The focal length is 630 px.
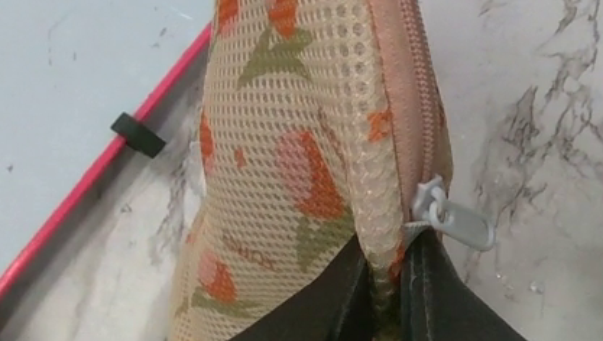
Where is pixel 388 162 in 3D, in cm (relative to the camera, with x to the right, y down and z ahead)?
(1.7, -0.2, 11.8)

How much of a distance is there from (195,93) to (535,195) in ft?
0.773

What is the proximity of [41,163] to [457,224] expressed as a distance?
1.079 feet

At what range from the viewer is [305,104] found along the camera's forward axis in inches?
5.32

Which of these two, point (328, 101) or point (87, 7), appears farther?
point (87, 7)

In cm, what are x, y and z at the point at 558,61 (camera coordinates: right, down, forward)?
(15.3, -6.5, 35.2)

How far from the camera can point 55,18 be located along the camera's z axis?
41.3 cm

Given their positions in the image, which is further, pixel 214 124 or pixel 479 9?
pixel 479 9

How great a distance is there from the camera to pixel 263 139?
0.154 m

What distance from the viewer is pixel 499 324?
8.4 cm

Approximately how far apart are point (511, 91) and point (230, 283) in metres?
0.233

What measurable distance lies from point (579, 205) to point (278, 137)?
0.227 metres

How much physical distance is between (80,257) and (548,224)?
0.932ft

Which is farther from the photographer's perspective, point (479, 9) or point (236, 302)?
point (479, 9)

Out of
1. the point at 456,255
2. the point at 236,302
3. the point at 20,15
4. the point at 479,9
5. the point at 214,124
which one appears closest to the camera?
the point at 214,124

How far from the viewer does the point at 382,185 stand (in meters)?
0.118

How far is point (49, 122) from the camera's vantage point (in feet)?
1.326

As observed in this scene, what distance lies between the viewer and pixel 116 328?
389 millimetres

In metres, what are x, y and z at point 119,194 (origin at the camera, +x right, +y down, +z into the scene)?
(-0.113, 0.015, 0.428)

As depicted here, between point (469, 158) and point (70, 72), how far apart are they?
245 mm

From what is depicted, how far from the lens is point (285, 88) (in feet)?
0.462

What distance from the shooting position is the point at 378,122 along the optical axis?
118mm

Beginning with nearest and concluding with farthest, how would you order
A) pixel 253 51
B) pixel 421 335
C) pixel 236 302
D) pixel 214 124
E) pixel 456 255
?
pixel 421 335 → pixel 253 51 → pixel 214 124 → pixel 236 302 → pixel 456 255
